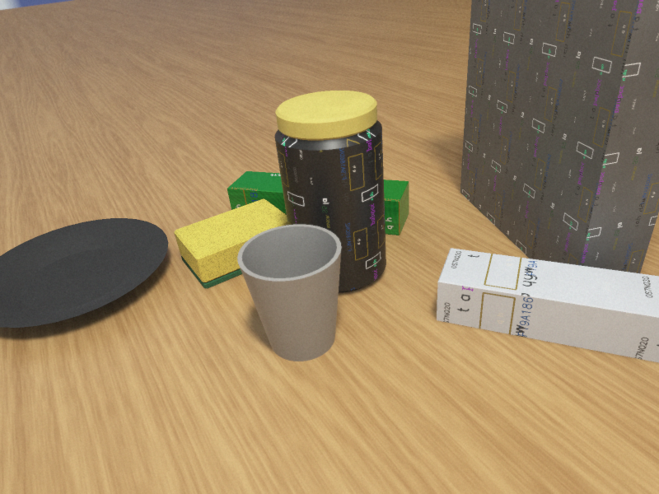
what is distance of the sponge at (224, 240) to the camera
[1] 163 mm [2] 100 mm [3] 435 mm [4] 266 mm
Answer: 3
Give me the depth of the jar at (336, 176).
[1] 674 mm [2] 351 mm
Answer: 2
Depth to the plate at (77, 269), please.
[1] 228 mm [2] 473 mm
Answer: 2
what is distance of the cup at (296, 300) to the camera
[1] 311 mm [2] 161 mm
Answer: 1
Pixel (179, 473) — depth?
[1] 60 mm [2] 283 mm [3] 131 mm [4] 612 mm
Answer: 2
